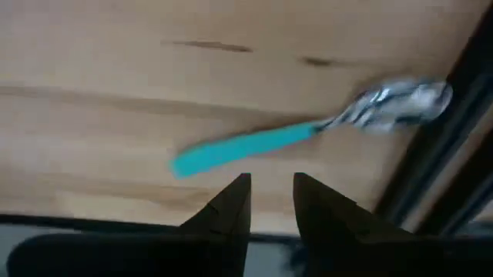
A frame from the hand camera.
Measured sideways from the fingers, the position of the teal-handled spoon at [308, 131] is 3.5 centimetres right.
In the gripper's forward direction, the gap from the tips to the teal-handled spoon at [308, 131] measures 8.1 centimetres.
